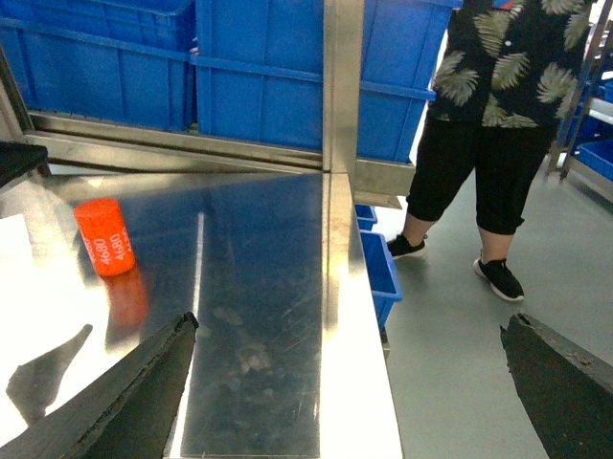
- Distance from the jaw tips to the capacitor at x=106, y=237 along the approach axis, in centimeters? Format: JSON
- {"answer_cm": 30.0}
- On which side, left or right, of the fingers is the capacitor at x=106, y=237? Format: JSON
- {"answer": "left"}
